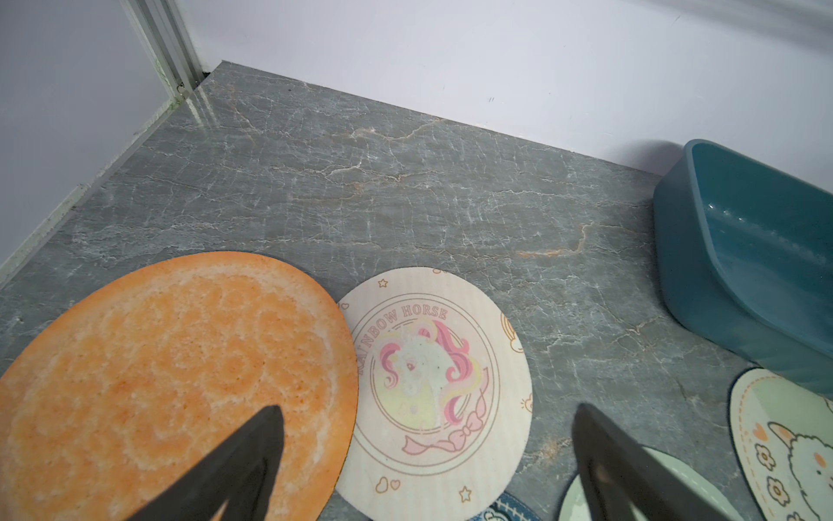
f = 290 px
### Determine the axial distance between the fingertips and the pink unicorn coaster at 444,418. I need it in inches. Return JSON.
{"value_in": 3.2}

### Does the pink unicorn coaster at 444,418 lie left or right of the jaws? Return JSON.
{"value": "right"}

